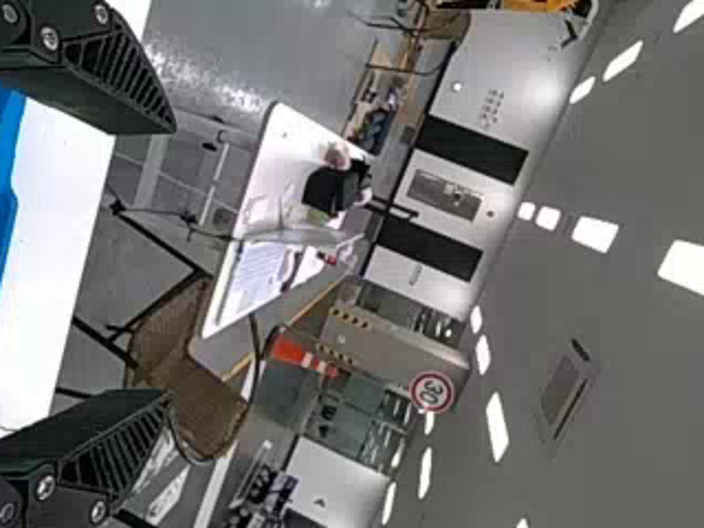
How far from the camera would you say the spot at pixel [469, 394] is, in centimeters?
Approx. 710.3 centimeters
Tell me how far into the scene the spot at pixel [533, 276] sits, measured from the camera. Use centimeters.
Approx. 636.8 centimeters
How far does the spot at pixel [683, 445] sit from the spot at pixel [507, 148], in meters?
Approx. 6.913 meters
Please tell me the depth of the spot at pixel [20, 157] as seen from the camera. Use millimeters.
Approx. 421 millimeters
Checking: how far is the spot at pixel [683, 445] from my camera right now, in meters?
Approx. 2.426 meters
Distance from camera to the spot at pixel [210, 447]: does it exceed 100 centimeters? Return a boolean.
True
